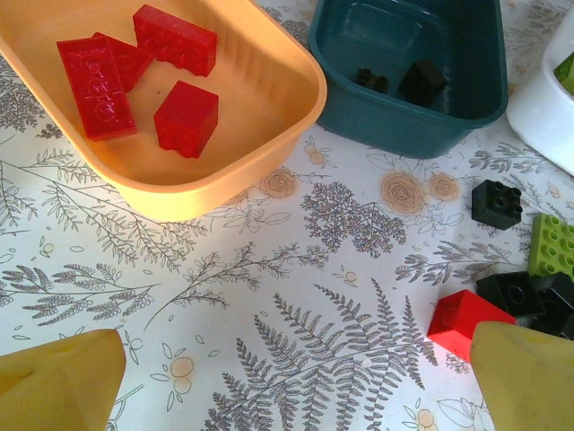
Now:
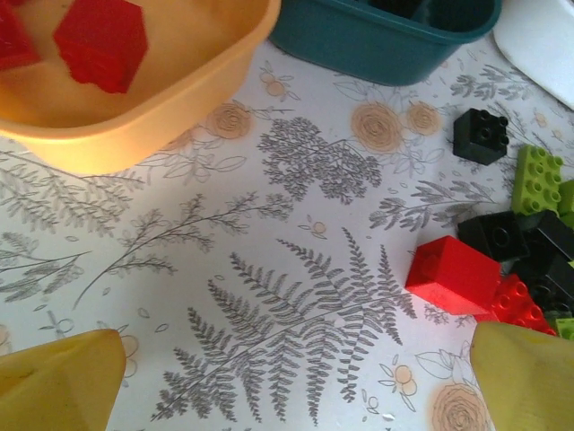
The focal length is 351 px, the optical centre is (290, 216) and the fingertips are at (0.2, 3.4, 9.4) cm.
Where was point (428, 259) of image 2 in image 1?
[448, 311]
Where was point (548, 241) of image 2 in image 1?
[562, 302]
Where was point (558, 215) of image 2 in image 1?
[572, 279]
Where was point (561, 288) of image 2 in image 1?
out of view
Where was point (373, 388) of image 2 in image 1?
[397, 428]
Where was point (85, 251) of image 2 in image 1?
[157, 283]
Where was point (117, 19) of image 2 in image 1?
[201, 105]
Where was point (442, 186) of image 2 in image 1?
[462, 246]
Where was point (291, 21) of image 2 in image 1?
[332, 107]
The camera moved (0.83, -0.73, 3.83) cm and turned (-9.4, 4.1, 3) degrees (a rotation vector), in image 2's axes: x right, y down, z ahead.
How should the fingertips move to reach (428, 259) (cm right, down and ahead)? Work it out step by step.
Same point in image 1: (448, 311)
Lens distortion: small
Corrected for the turn = (448, 311) rotated by (9.4, -4.1, -3) degrees = (418, 242)
Disparity in y = 242 - 259 = -17 px
Pixels from centre = 242 - 216 = 26 px
Depth = (focal length * move down - pixels from centre * move ahead) / disparity = (351 * (-0.73) - 26 * 3.83) / (-17) = (-256.23 - 99.58) / (-17) = -355.81 / (-17) = 20.9 cm
Right of the camera = (x - centre x) * depth / focal length = (428 - 290) * 20.9 / 351 = 8.2 cm
Down from the camera = (y - centre y) * depth / focal length = (259 - 216) * 20.9 / 351 = 2.6 cm
From the fingertips = (right, down, depth) - fingertips = (8.2, 2.6, 20.9) - (0.2, 3.4, 9.4) = (8.0, -0.8, 11.5) cm
Would the fingertips close on that exact spot? no
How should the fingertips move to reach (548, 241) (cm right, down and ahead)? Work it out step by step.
Same point in image 1: (562, 302)
Lens distortion: small
Corrected for the turn = (562, 302) rotated by (9.4, -4.1, -3) degrees = (521, 228)
Disparity in x = 521 - 548 = -27 px
Pixels from centre = 521 - 290 = 231 px
Depth = (focal length * move right - pixels from centre * move ahead) / disparity = (351 * 0.83 - 231 * 3.83) / (-27) = (291.33 - 884.73) / (-27) = -593.4 / (-27) = 22.0 cm
Right of the camera ~ 16.4 cm
Down from the camera ~ 1.6 cm
From the fingertips = (right, down, depth) - fingertips = (16.4, 1.6, 22.0) - (0.2, 3.4, 9.4) = (16.2, -1.8, 12.6) cm
Would the fingertips close on that exact spot? no
